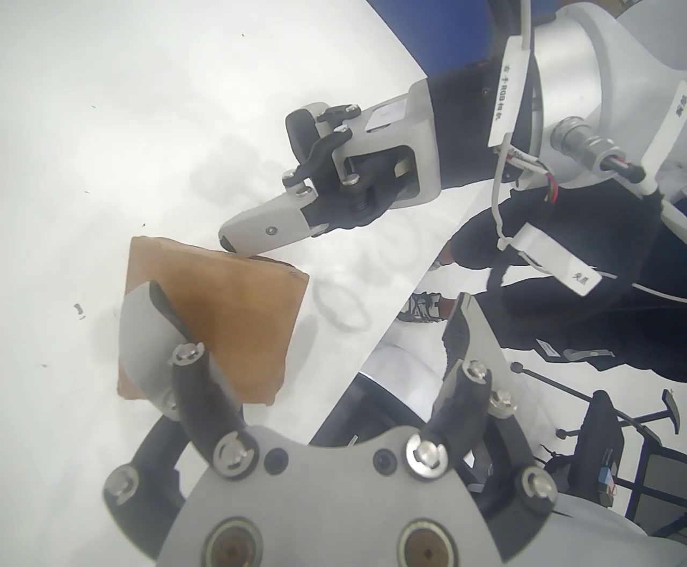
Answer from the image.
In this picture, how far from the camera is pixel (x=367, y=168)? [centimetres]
It's roughly 11.2 cm from the lens.
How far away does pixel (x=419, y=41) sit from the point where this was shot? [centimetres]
It's 37.1 cm away.
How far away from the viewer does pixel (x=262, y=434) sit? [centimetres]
Looks like 6.2 cm.
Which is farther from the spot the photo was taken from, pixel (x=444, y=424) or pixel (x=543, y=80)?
Probably pixel (x=543, y=80).
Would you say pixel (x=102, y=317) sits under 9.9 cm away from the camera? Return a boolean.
False
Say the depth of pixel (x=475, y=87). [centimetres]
I'd say 10.4 cm.
